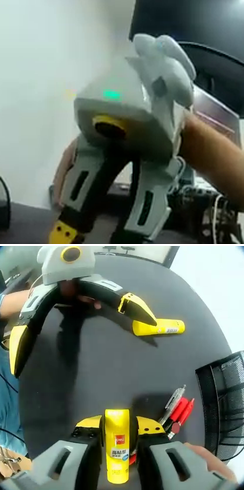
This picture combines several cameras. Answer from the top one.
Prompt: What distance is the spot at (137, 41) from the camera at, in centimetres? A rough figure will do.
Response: about 17 centimetres

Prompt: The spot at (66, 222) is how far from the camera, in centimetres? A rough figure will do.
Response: about 19 centimetres

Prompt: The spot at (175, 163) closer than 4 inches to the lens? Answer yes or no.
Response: no

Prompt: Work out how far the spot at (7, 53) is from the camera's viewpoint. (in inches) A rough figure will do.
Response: about 33 inches

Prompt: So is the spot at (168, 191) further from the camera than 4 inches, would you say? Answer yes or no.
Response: yes

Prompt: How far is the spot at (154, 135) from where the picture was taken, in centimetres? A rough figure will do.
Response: about 16 centimetres

